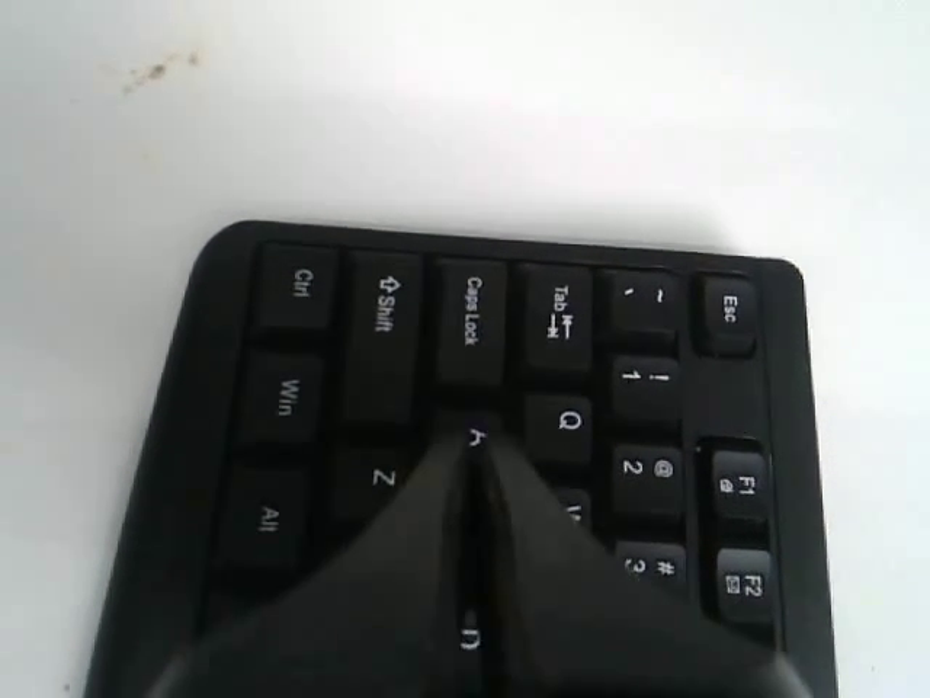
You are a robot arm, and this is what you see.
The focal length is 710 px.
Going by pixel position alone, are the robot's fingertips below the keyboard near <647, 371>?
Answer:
yes
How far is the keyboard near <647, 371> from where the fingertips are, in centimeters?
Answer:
5.5 centimeters
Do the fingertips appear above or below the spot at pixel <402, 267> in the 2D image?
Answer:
below
